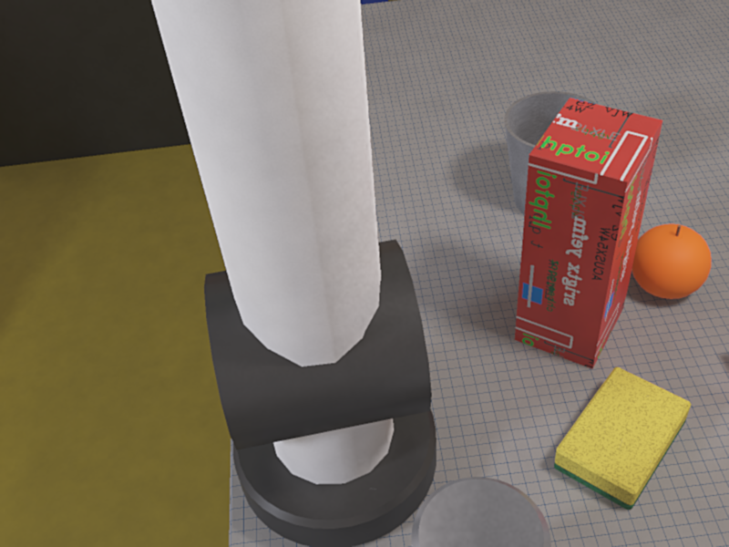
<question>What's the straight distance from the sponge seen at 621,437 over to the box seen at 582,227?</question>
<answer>~14.8 centimetres.</answer>
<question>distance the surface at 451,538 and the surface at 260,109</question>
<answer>~24.9 centimetres.</answer>
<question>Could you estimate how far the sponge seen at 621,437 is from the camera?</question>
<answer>~58.4 centimetres.</answer>
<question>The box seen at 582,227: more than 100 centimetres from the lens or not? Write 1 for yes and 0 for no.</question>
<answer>0</answer>
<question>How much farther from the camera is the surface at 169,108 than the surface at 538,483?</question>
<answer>~165.7 centimetres.</answer>
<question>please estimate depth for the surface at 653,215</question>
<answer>~77.4 centimetres.</answer>
